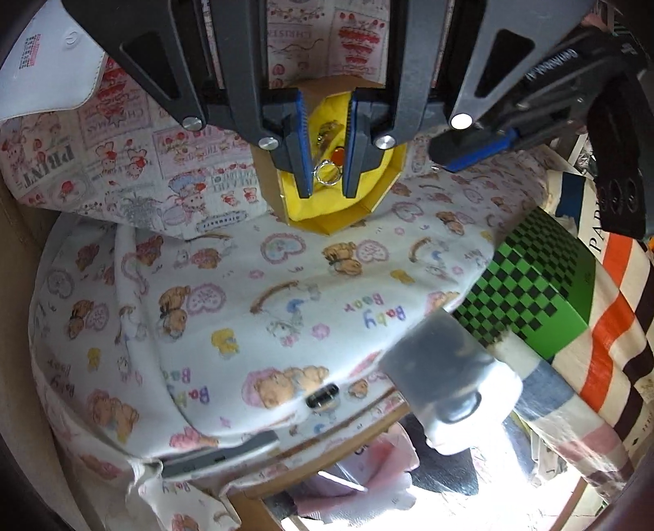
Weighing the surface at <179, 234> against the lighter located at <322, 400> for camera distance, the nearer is the lighter located at <322, 400>.
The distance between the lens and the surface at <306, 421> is 19 centimeters.
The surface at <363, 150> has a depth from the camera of 8 centimeters.
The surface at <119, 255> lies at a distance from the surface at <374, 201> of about 21 centimeters.
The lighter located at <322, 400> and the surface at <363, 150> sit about 14 centimeters from each other.
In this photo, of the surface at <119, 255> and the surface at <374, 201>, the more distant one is the surface at <374, 201>.
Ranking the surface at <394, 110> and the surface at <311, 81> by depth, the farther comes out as the surface at <311, 81>.
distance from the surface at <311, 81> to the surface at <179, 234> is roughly 15 centimeters
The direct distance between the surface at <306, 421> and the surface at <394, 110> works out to 23 centimeters.
